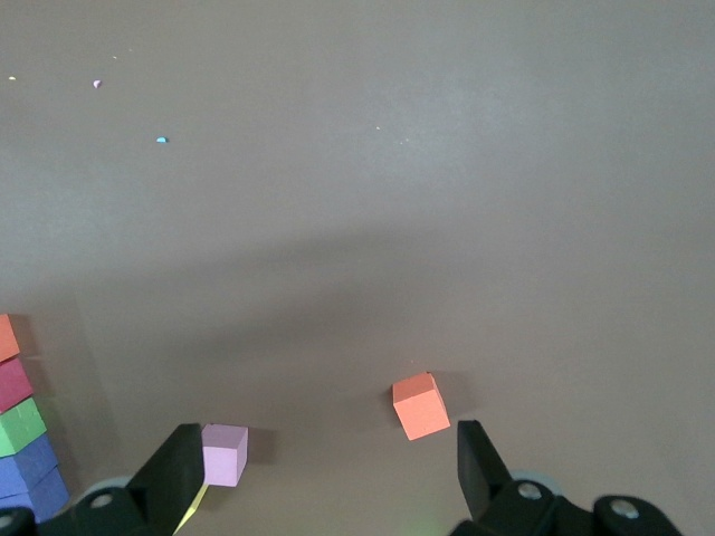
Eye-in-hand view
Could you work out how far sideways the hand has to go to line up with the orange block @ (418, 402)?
right: 9.2 centimeters
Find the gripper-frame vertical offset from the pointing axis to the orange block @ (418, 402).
down: 16.5 centimeters
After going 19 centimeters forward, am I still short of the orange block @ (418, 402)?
yes
